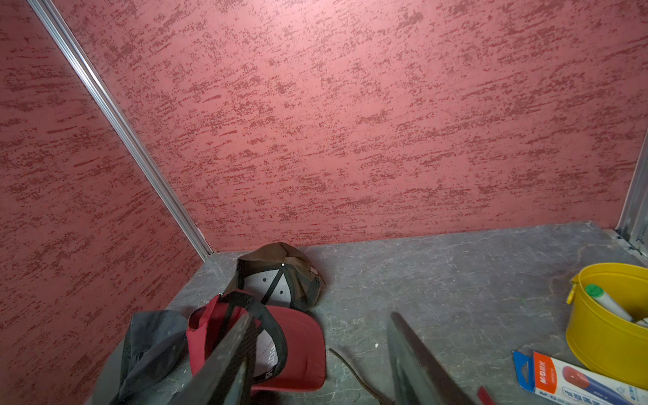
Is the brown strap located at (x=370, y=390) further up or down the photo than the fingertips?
down
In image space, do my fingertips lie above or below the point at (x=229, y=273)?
below
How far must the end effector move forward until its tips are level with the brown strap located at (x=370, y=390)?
roughly 13.9 centimetres
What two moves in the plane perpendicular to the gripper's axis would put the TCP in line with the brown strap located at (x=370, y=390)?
right: 7.5 centimetres, down: 33.7 centimetres
